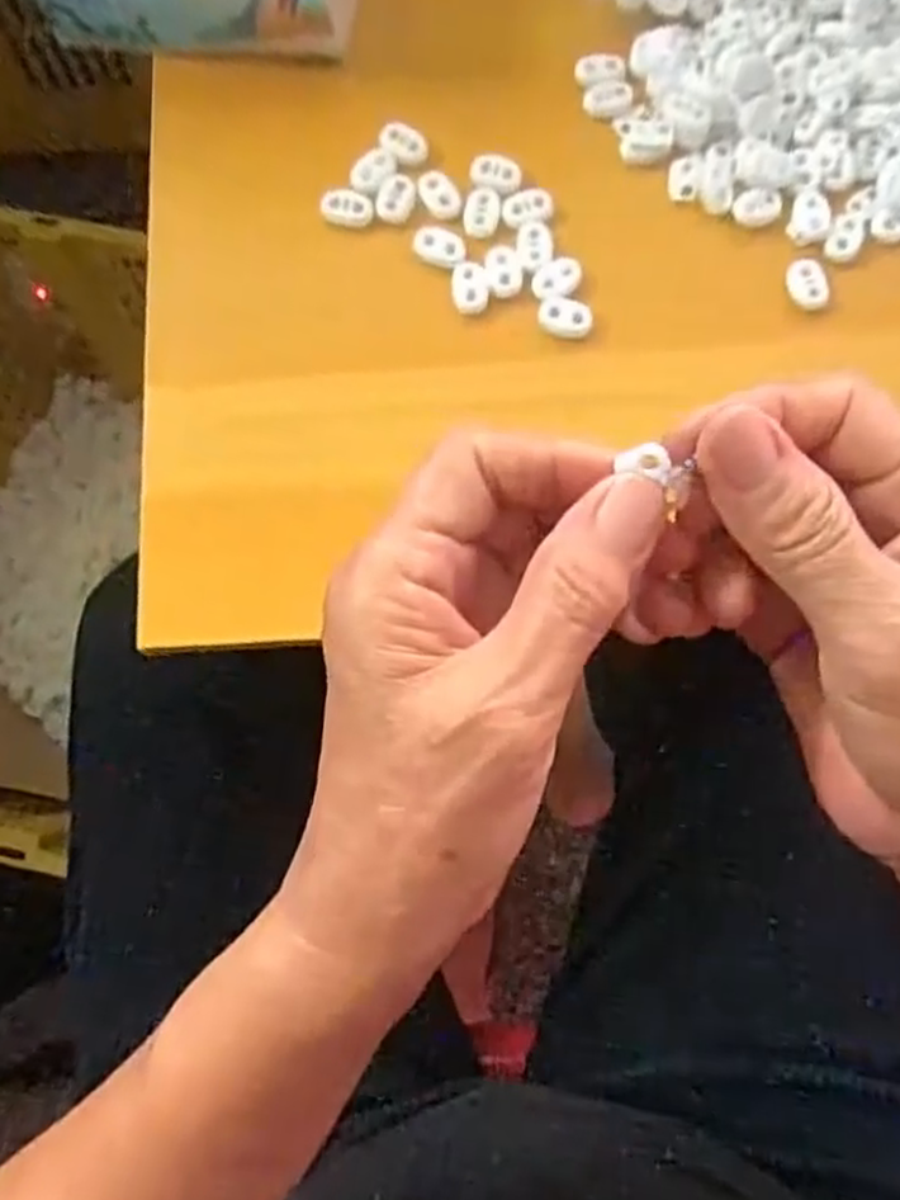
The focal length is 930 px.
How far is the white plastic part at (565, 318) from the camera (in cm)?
39.1
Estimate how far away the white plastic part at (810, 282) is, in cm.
39.3
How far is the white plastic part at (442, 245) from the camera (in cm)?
39.8
